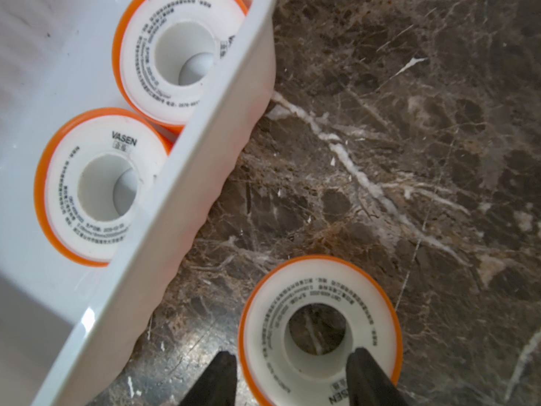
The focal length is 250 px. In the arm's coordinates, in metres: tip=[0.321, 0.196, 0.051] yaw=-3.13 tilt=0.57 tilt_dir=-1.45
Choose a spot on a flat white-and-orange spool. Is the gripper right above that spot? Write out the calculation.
Flat white-and-orange spool: at (322, 296)
Where the gripper would land: (298, 328)
Offset right in the image ≈ 0.012 m
Offset up in the image ≈ 0.020 m
Image right, in the arm's axes = (cos(yaw), sin(yaw)) = (cos(-3.13), sin(-3.13)) = (-1.000, -0.012)
Image up, in the arm's axes = (-sin(yaw), cos(yaw)) = (0.012, -1.000)
Move = offset right × image right + offset up × image up = 0.012 × (-1.000, -0.012) + 0.020 × (0.012, -1.000) = (-0.012, -0.020) m
Goal = tip + move = (0.321, 0.196) + (-0.012, -0.020) = (0.309, 0.176) m
Distance to move = √((-0.012)² + (-0.020)²) = 0.023 m
Lined up (within 0.02 m)? 0.023 ≥ 0.02, so no
